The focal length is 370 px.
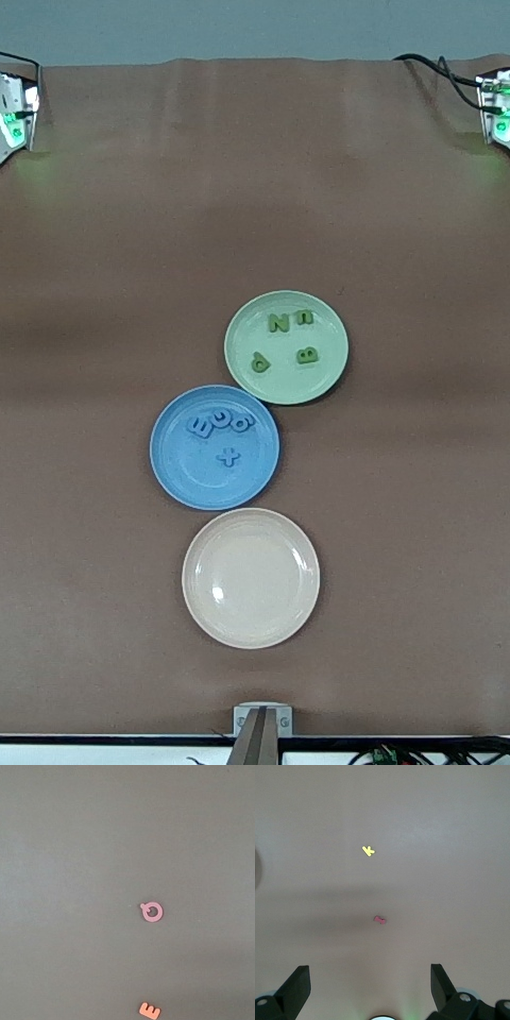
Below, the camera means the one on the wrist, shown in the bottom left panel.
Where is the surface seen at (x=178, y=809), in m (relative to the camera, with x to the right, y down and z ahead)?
(0.085, -0.136, 0.634)

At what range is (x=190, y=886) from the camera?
627 millimetres

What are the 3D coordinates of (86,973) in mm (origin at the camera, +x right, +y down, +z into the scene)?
(-69, 136, 618)

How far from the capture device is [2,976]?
617 millimetres

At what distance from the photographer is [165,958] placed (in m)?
0.619

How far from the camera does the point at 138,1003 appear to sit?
0.615 m

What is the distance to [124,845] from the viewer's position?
631 mm

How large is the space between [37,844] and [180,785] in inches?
10.00

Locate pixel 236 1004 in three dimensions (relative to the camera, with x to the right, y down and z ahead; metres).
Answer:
(0.186, 0.193, 0.615)

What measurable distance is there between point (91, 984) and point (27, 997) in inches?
4.32

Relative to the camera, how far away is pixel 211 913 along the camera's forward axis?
62.4 centimetres

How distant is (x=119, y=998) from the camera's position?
24.23 inches

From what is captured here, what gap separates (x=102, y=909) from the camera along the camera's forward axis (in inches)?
24.59

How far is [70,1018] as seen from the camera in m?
0.614

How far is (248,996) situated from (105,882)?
0.312 m

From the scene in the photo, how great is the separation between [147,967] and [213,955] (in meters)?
0.113

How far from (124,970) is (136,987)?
0.035m

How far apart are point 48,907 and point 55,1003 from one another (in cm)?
16.3
